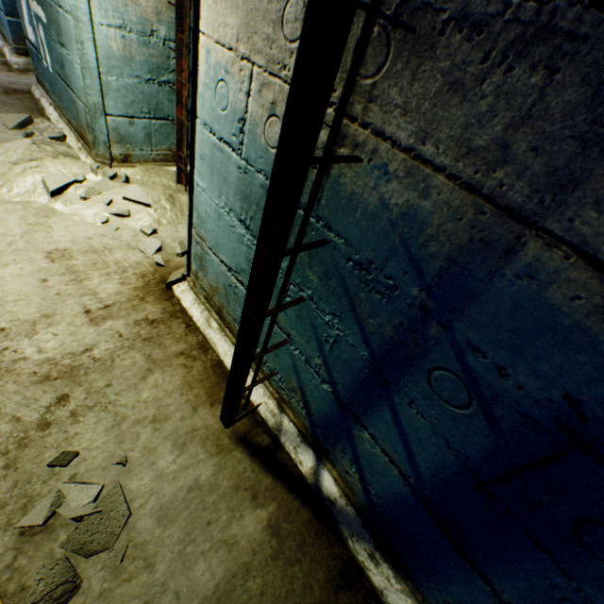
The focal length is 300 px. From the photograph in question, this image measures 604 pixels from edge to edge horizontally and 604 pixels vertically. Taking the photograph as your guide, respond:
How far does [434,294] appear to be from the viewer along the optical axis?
0.88 metres

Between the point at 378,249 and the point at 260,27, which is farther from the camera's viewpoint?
the point at 260,27

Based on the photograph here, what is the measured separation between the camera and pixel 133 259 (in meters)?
2.46

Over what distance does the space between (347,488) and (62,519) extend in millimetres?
1275

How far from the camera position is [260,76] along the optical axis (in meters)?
1.11

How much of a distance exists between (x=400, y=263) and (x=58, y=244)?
2638 mm

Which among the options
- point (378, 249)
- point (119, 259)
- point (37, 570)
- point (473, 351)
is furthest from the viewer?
point (119, 259)

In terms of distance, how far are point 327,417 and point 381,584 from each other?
2.55 ft

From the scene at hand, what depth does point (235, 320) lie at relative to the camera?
189 centimetres

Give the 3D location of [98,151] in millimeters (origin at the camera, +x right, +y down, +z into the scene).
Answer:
(-2006, -1485, 2979)

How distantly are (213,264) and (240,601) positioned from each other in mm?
1629

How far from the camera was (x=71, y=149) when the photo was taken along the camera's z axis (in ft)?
10.7

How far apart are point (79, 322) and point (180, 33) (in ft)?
7.95

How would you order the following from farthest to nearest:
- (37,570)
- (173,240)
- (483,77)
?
(173,240), (37,570), (483,77)

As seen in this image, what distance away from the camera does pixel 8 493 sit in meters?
1.30

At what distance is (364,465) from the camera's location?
1.37 m

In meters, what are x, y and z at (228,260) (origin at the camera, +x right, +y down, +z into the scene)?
(-0.41, -0.24, 1.71)

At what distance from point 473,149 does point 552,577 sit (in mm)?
1175

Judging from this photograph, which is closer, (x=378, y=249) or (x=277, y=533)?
(x=378, y=249)

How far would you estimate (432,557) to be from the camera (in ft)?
3.92

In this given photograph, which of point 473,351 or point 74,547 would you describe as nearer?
point 473,351

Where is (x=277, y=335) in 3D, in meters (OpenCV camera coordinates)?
(-0.13, 0.18, 1.58)

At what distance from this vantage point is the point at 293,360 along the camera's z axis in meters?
1.54
